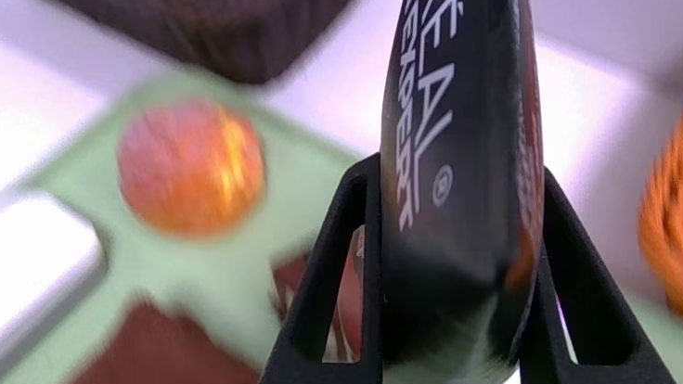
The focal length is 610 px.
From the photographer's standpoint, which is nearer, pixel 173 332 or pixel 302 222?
pixel 173 332

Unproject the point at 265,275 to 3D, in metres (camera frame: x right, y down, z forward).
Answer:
(-0.040, 0.045, 0.329)

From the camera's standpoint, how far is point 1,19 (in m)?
0.472

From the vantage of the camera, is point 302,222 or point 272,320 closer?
point 272,320

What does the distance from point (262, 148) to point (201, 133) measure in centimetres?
7.0

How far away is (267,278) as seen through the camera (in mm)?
328

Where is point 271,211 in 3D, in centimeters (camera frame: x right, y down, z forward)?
(-4.0, 1.1, 35.5)

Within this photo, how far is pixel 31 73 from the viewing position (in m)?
0.432

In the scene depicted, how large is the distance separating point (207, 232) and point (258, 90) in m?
0.125

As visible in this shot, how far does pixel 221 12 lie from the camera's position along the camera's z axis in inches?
12.73

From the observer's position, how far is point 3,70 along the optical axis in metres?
0.435

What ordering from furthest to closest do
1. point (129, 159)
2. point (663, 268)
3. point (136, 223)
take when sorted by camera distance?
point (136, 223) → point (129, 159) → point (663, 268)

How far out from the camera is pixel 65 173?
37.4 centimetres

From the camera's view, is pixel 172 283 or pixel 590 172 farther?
pixel 590 172

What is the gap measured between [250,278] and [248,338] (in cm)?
3.4

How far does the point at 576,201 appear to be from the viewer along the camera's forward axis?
355mm

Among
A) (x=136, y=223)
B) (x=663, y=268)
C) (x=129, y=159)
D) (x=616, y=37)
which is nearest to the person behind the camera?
(x=663, y=268)

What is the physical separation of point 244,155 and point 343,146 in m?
0.073

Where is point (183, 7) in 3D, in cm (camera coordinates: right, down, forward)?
(-8.2, -9.6, 32.3)

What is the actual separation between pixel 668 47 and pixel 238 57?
0.882 feet

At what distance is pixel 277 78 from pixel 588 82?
0.714 ft

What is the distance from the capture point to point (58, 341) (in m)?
0.305

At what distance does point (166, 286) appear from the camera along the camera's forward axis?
32.5 cm
